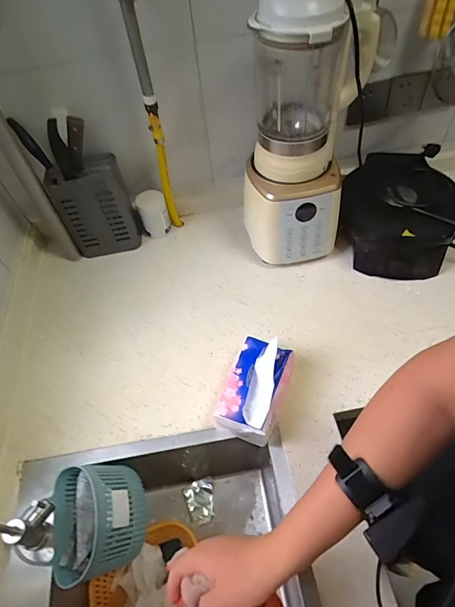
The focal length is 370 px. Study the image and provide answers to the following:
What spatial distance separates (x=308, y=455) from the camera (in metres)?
0.61

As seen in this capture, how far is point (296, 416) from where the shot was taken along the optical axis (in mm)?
648

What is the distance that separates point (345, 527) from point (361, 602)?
0.739 ft

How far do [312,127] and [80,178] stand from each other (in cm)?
47.0

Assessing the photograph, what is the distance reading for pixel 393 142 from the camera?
0.91m

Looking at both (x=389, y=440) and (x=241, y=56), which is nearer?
(x=389, y=440)

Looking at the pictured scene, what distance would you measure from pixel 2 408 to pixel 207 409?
374 mm

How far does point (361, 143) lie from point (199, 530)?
94.0cm

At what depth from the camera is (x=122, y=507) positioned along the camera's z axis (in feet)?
1.86

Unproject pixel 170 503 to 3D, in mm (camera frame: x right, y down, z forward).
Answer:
(-117, 414, 761)

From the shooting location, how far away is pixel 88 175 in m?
0.77

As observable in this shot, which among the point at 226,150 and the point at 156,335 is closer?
the point at 156,335

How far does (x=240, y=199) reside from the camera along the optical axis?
927 mm

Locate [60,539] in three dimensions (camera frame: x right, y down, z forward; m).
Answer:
(-0.259, 0.367, 0.573)

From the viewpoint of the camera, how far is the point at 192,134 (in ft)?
2.69

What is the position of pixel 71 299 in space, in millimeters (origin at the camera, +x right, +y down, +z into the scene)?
(-354, -8, 835)

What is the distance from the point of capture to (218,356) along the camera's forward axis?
0.73 m

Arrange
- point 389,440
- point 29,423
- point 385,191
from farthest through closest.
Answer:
point 385,191, point 29,423, point 389,440

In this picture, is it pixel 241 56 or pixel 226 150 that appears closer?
pixel 241 56

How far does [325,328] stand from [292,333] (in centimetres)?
6.9

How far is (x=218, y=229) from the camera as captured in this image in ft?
3.01

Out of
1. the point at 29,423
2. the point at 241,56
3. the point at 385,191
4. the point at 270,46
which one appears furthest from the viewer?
the point at 385,191
